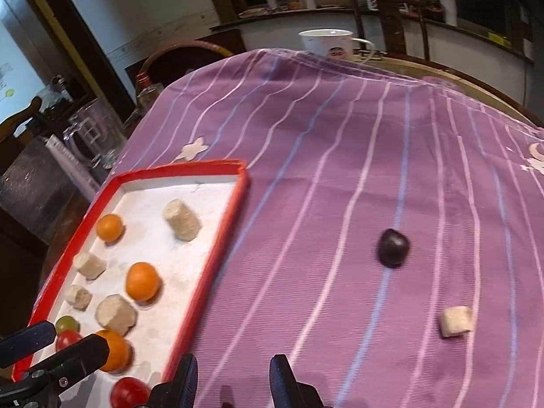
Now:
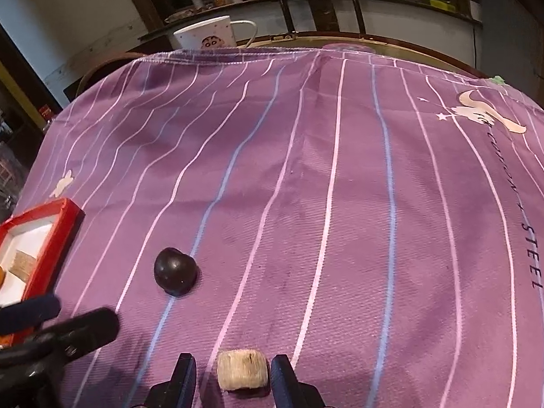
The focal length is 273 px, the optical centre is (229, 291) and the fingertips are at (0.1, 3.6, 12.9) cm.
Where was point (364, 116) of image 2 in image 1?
[478, 157]
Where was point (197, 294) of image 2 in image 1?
[407, 269]
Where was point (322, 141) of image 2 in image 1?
[460, 172]
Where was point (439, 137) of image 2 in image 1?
[523, 184]
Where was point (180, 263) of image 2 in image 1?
[402, 242]
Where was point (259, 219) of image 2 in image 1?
[437, 222]
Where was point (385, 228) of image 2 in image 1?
[505, 244]
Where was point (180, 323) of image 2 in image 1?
[400, 290]
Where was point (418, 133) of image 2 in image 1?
[510, 178]
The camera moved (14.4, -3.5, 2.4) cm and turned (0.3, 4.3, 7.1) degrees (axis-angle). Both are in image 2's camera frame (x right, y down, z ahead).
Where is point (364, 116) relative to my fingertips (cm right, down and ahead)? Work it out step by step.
In image 1: (478, 157)
Lens distortion: too large to triangulate
Depth ≈ 19.7 cm
Right of the camera ≈ 13.0 cm
Down from the camera ≈ -16.8 cm
From the fingertips = (right, down, depth) - fingertips = (13.0, -16.8, 19.7) - (0.1, 3.6, 12.9) = (12.9, -20.4, 6.8) cm
Between the fingers? no
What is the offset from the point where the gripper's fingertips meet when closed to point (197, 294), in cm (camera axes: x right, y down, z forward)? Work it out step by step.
In image 1: (407, 269)
Lens distortion: too large to triangulate
Depth ≈ 16.8 cm
Right of the camera = (x - centre x) * depth / focal length = (197 - 229) * 16.8 / 273 = -2.0 cm
Down from the camera = (y - centre y) * depth / focal length = (294 - 291) * 16.8 / 273 = 0.2 cm
From the fingertips = (right, down, depth) - fingertips = (-2.0, 0.2, 16.8) - (0.1, 3.6, 12.9) = (-2.1, -3.4, 3.9) cm
Between the fingers? no
